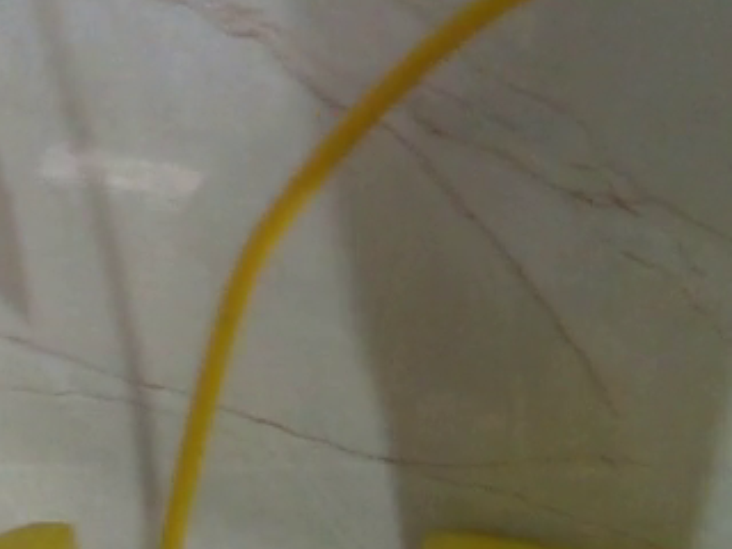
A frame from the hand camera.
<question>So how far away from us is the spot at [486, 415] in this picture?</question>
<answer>The depth is 8.4 cm.</answer>
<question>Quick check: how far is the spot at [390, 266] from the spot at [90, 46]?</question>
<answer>Just about 3.3 cm.</answer>
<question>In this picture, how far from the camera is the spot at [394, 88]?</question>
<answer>About 7.3 cm.</answer>
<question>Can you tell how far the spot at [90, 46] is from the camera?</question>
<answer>The depth is 7.7 cm.</answer>
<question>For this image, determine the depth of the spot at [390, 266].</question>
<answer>About 8.0 cm from the camera.</answer>
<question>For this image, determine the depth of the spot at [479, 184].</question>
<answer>7.4 cm from the camera.</answer>
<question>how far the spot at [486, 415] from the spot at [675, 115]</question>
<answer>Looks like 3.1 cm.</answer>
